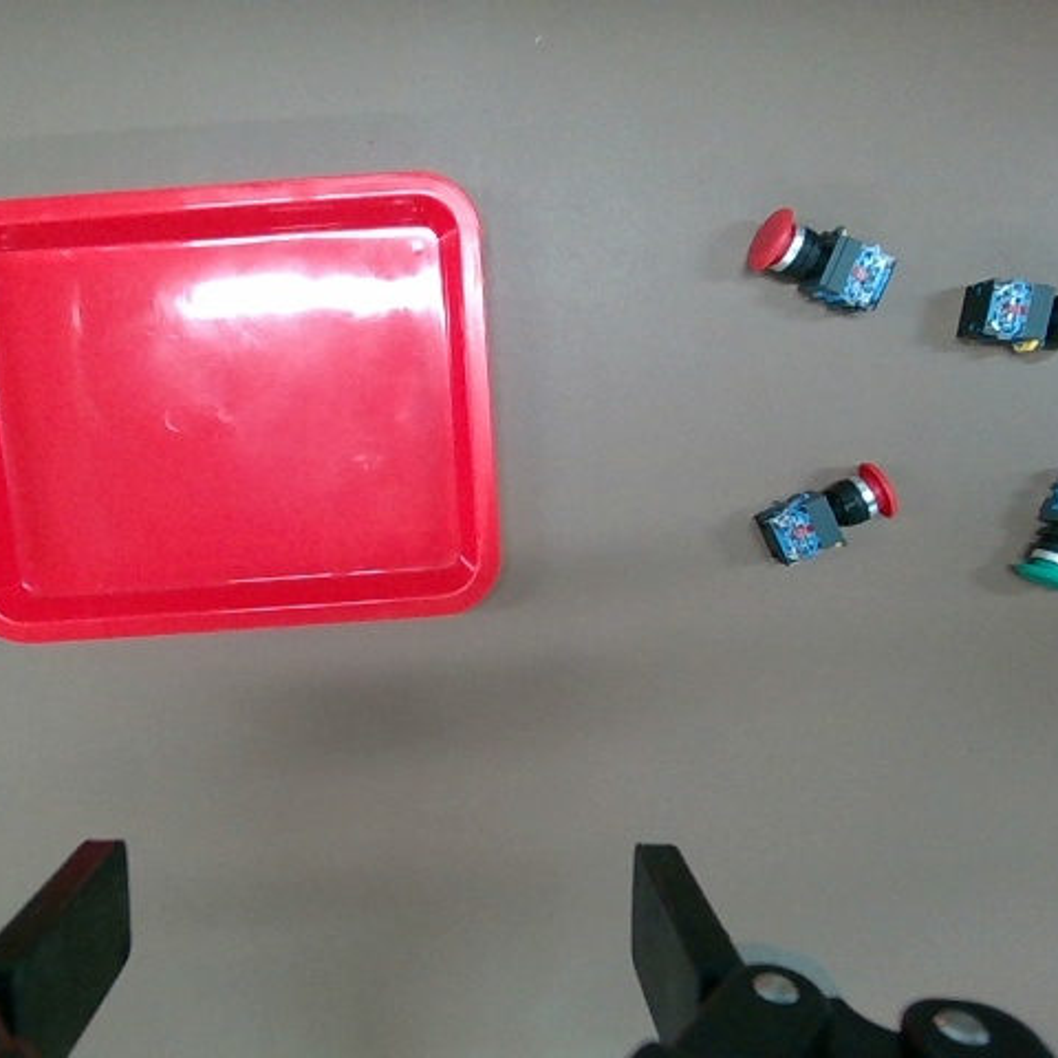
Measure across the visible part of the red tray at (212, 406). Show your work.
True span ≈ 26.1 cm
Opposite edges: (193, 188), (224, 628)
Span in pixels = √((224 - 193)² + (628 - 188)²) = 441 px
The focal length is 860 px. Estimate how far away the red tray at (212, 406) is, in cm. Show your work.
Depth = focal length × true span / span in pixels = 860 × 26.1 / 441 = 50.9 cm
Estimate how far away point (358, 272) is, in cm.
52.5
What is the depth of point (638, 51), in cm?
50.8
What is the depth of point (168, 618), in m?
0.531
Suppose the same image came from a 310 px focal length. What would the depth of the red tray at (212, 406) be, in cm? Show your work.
Depth = focal length × true span / span in pixels = 310 × 26.1 / 441 = 18.3 cm
